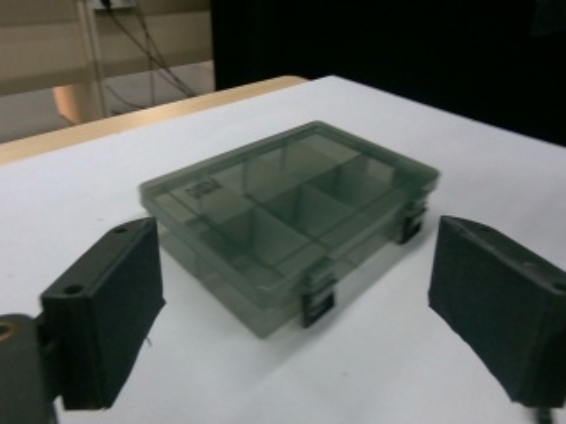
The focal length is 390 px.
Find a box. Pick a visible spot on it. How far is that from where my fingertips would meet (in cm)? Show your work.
Where the fingertips would meet: pixel (299, 237), depth ≈ 11.4 cm
Box: pixel (328, 207), depth ≈ 27.7 cm
Ahead = object depth - fingertip depth = 27.7 - 11.4 = 16.3 cm
Right of the fingertips ≈ 3.4 cm
Down from the fingertips ≈ -1.1 cm
Total distance = √(ahead² + right² + down²) = √(16.3² + 3.4² + (-1.1)²) = 16.7 cm
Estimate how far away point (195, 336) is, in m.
0.225
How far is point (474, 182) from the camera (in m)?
0.392
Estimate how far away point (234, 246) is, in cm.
22.8
